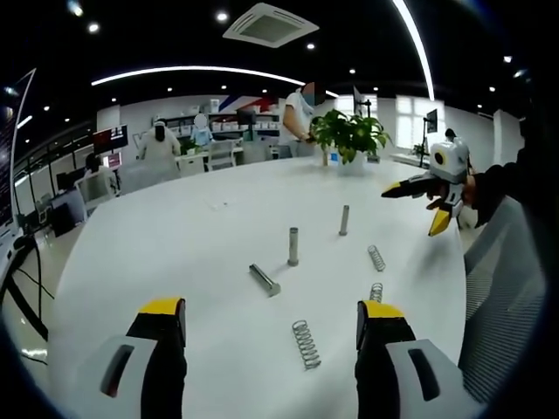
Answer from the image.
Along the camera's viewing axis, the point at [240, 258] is 28.1 cm out.
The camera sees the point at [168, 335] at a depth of 6.3 cm.
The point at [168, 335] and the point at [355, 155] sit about 90.7 cm from each other.
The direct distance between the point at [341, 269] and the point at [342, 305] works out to 6.8 cm.
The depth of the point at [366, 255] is 27.3 cm.
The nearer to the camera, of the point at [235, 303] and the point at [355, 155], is the point at [235, 303].
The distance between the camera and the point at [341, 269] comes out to 24.8 cm.
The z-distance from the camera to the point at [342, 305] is 18.8 cm.
